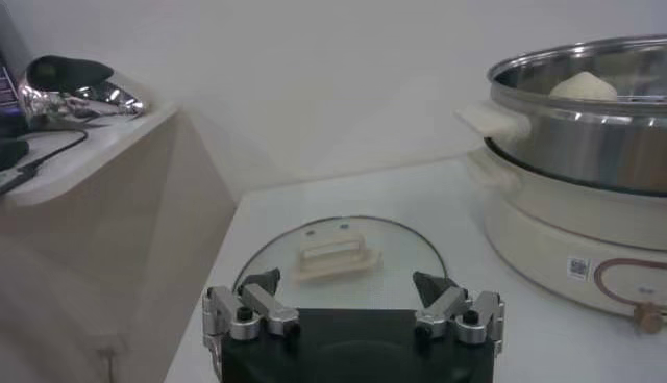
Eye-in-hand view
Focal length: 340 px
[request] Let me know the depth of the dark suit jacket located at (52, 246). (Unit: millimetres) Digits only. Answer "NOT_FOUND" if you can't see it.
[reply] NOT_FOUND
